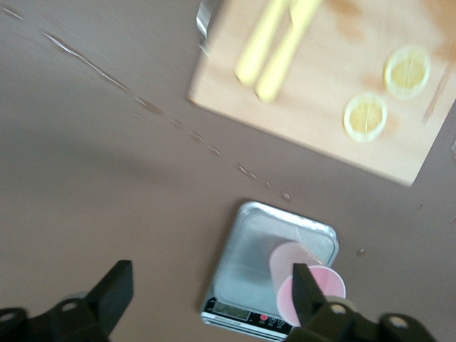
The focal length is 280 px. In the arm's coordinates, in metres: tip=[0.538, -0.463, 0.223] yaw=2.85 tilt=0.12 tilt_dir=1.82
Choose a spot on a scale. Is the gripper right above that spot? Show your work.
Scale: pixel (239, 303)
Where the gripper would land: (213, 187)
Error right in the picture ≈ 0.033 m
Error up in the picture ≈ -0.163 m
Picture right, in the arm's axes = (cos(yaw), sin(yaw)) = (cos(2.85), sin(2.85)) = (-0.958, 0.287)
Picture up, in the arm's axes = (-sin(yaw), cos(yaw)) = (-0.287, -0.958)
Move = error right * picture right + error up * picture up = 0.033 * (-0.958, 0.287) + (-0.163) * (-0.287, -0.958) = (0.015, 0.166) m
Target = tip + move = (0.538, -0.463) + (0.015, 0.166) = (0.553, -0.297) m
Distance to move = sqrt(0.015^2 + 0.166^2) = 0.167 m
Lined up (within 0.02 m)? 0.167 >= 0.02, so no
